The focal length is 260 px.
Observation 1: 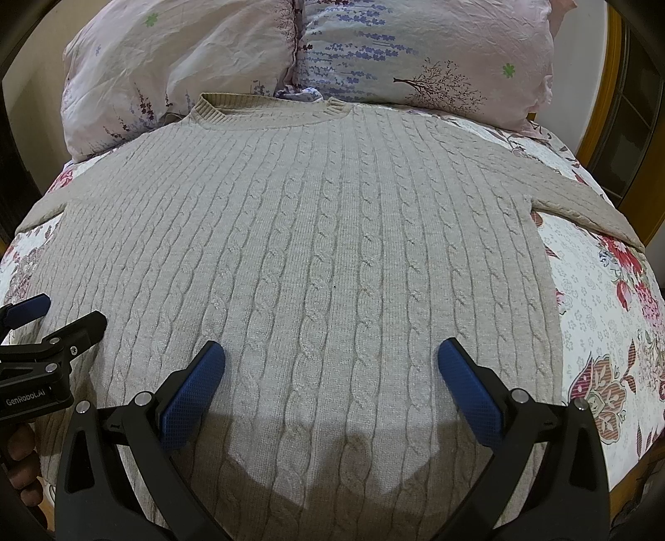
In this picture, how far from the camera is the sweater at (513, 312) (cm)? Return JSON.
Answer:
{"estimate_cm": 11.8}
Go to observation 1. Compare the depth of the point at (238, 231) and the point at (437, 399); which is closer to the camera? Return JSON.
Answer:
{"estimate": "point at (437, 399)"}
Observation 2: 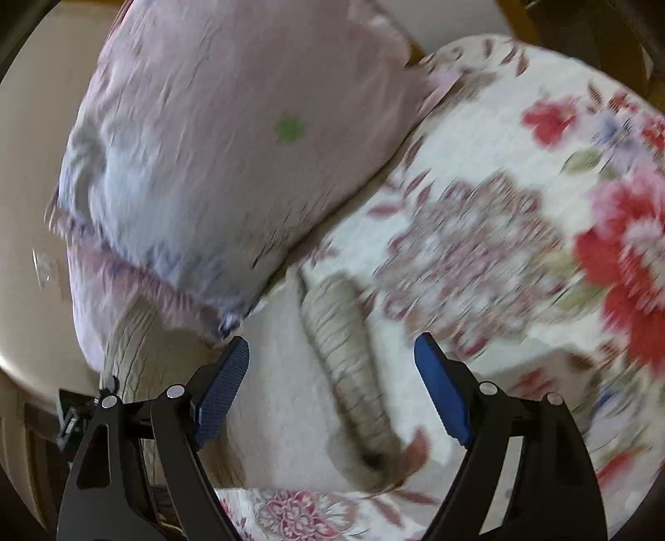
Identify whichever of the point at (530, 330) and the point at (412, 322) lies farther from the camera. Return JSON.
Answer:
{"estimate": "point at (412, 322)"}
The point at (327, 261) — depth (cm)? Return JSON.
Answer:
{"estimate_cm": 28.2}
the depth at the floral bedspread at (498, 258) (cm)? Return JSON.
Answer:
{"estimate_cm": 14.9}
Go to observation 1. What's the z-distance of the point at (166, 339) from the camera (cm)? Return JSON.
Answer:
{"estimate_cm": 10.8}
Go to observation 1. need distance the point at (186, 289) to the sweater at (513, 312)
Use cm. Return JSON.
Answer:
{"estimate_cm": 18.6}
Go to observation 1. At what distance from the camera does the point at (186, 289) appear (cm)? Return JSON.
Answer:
{"estimate_cm": 12.6}
